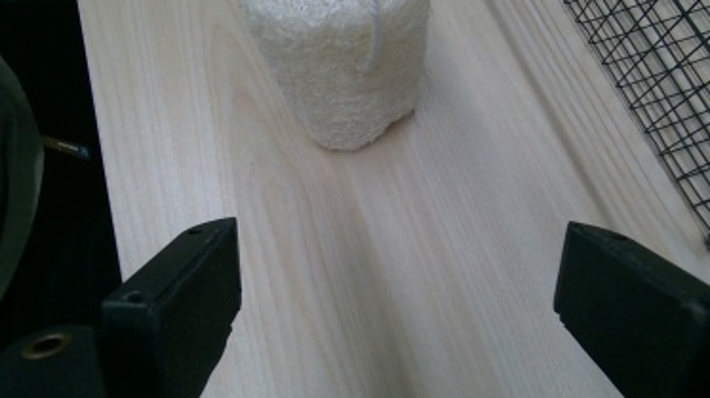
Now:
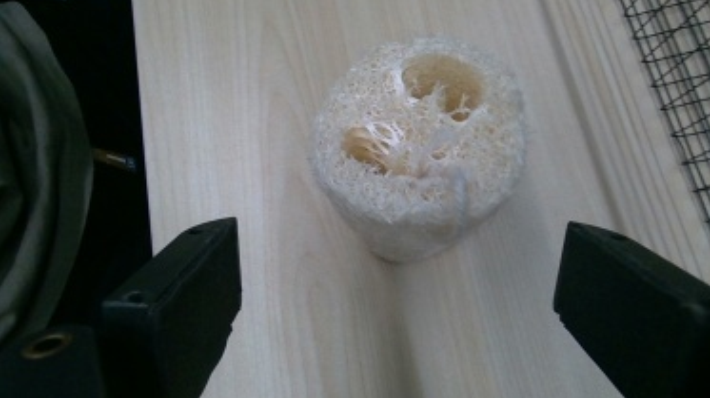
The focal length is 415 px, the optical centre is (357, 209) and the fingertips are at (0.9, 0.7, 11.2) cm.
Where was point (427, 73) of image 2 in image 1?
out of view
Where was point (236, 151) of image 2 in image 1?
[183, 78]
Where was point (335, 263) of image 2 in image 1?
[288, 163]
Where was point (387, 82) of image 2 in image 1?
out of view
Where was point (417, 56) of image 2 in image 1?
out of view
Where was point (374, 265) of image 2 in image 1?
[324, 160]
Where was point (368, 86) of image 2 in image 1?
out of view
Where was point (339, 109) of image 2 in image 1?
out of view
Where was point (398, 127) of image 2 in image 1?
out of view
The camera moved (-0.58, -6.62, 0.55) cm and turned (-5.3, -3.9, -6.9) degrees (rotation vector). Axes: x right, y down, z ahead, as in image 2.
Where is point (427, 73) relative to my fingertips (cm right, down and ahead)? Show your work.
Match in image 1: out of view, so can't triangulate
Depth ≈ 12.0 cm
Right of the camera = (x − centre x) × depth / focal length = (427 − 357) × 12.0 / 415 = 2.0 cm
Down from the camera = (y − centre y) × depth / focal length = (73 − 209) × 12.0 / 415 = -3.9 cm
Offset = (right, down, depth) − fingertips = (2.0, -3.9, 12.0) − (0.9, 0.7, 11.2) = (1.1, -4.6, 0.8) cm
Between the fingers? no
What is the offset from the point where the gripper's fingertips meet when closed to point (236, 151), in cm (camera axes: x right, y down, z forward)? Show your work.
Match in image 1: (183, 78)
Lens distortion: small
Without the rotation = (183, 78) rotated by (5.3, 3.9, 6.9) degrees = (229, 20)
Shift in y = 20 − 151 = -131 px
Pixels from centre = 20 − 209 = -189 px
Depth = (focal length × move down − pixels from centre × move ahead) / shift = (415 × (-6.62) − (-189) × 0.55) / (-131) = (-2747.3 − (-103.95)) / (-131) = -2643.35 / (-131) = 20.2 cm
Right of the camera = (x − centre x) × depth / focal length = (236 − 357) × 20.2 / 415 = -5.9 cm
Down from the camera = (y − centre y) × depth / focal length = (151 − 209) × 20.2 / 415 = -2.8 cm
Offset = (right, down, depth) − fingertips = (-5.9, -2.8, 20.2) − (0.9, 0.7, 11.2) = (-6.8, -3.5, 9.0) cm
Between the fingers? no
